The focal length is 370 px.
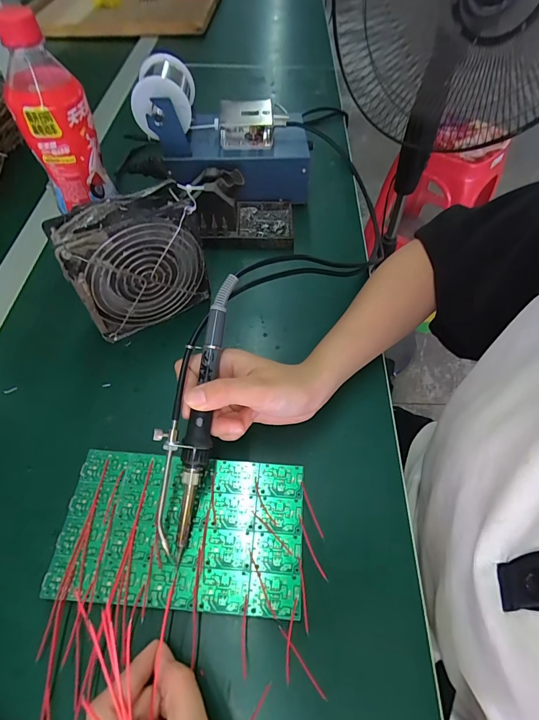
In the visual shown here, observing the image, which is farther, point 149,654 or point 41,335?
point 41,335

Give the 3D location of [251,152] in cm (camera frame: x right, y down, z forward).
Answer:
(-2.2, -25.6, 46.4)

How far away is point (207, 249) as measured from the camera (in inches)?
17.89

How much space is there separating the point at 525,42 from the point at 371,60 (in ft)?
0.66

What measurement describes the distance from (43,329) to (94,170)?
0.557 feet

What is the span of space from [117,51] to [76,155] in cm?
79.4

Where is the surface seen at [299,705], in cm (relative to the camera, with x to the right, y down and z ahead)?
(1.9, 21.7, 23.6)

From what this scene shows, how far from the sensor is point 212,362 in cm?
28.0

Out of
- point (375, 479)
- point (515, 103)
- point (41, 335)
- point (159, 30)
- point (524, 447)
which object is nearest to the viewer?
point (524, 447)

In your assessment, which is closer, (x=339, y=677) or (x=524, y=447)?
(x=524, y=447)

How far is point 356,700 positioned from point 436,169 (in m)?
1.30

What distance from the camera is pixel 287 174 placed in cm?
47.1

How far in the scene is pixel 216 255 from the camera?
0.46 m

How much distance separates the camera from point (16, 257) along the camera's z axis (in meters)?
0.42

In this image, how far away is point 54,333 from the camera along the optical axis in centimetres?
38.7

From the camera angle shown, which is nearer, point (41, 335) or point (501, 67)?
point (41, 335)

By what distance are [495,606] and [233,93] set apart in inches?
38.61

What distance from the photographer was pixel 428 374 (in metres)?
1.27

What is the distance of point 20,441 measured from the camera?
32.4cm

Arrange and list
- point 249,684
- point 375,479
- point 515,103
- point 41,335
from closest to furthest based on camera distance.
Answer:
point 249,684 < point 375,479 < point 41,335 < point 515,103

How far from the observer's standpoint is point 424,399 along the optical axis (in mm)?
1212

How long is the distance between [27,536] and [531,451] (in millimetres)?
345

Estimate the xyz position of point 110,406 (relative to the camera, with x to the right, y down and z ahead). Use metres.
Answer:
(-0.147, 0.043, 0.346)
